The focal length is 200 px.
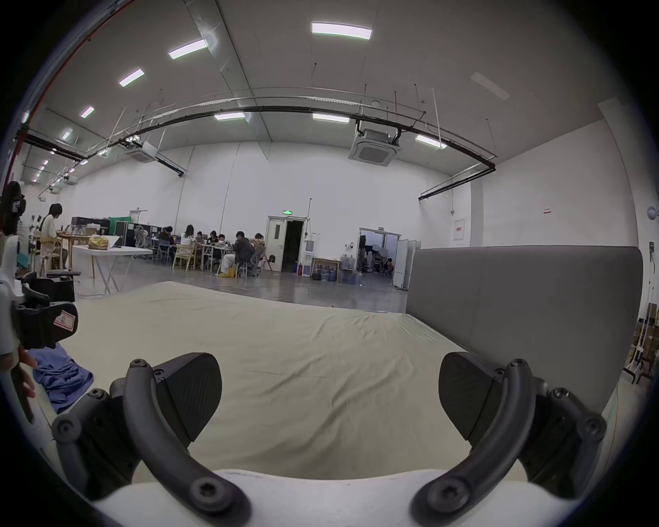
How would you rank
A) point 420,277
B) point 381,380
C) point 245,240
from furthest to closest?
1. point 245,240
2. point 420,277
3. point 381,380

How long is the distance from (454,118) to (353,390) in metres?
6.570

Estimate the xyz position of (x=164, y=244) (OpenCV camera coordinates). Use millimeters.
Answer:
(-4780, -574, 4317)

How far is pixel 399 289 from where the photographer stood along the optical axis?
6.821 m

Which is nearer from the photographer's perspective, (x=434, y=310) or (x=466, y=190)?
(x=434, y=310)

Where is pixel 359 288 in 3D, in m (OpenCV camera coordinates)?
(0.930, 0.771, 5.985)

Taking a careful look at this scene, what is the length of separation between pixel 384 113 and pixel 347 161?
2.974 meters

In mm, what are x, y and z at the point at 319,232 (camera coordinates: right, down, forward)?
(-388, -1209, 7341)

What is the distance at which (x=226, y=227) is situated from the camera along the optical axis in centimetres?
697.3

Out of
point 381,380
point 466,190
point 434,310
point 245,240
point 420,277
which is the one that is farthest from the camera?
point 466,190

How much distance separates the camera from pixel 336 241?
7.415m

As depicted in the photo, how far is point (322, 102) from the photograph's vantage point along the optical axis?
14.427 ft

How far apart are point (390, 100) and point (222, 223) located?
7.224m

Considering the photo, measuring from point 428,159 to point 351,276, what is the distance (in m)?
5.827

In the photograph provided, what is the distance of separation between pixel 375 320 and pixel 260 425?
0.978 metres

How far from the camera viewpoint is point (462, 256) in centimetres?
86.6

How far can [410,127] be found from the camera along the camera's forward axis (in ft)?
10.407

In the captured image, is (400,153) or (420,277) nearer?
(420,277)

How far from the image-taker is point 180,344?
0.508 meters

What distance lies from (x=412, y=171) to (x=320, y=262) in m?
5.670

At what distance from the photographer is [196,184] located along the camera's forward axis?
6.688 meters

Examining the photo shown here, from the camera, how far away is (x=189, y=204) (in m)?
6.711

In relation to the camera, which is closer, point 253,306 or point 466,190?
point 253,306
